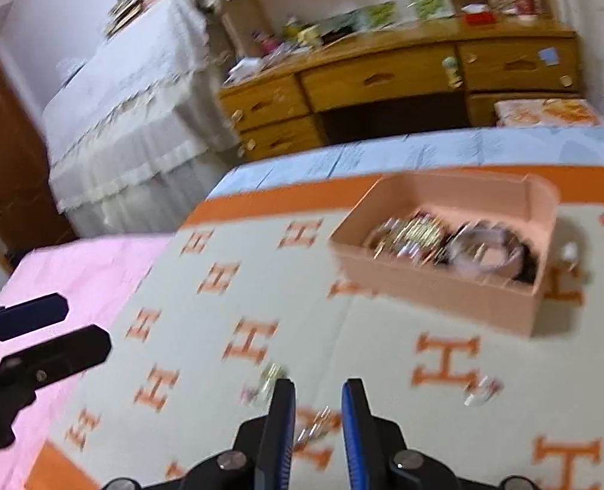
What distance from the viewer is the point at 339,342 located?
27.9 cm

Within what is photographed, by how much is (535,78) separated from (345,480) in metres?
1.031

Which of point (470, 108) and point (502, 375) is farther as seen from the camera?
point (470, 108)

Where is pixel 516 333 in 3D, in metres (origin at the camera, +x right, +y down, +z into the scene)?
(0.150, 0.058, 0.218)

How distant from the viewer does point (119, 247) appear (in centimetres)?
98.7

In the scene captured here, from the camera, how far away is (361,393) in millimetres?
106

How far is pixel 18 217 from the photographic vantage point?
2.527 m

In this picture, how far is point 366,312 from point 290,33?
58.30 inches

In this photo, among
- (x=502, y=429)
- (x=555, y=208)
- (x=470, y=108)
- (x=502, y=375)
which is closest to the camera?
(x=502, y=429)

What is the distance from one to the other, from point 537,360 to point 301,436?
0.171 m

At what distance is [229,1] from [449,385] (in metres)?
1.547

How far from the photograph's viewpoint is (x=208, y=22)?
49.00 inches

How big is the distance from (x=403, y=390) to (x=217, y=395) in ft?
0.509

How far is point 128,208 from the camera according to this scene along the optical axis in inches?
67.65

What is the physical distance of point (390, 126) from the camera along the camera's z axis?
1.172 m

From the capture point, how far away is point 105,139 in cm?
155.1

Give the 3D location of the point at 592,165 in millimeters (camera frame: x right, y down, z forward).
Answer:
(334, -107, 321)

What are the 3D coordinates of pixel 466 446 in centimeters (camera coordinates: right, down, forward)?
(9.8, 11.8, 17.7)

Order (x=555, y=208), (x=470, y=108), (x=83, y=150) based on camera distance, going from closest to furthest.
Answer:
(x=555, y=208) < (x=470, y=108) < (x=83, y=150)

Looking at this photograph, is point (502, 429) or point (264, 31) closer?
point (502, 429)

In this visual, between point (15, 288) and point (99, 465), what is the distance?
155.7 cm

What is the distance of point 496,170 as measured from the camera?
1.242 feet

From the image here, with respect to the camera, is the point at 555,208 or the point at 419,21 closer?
the point at 555,208
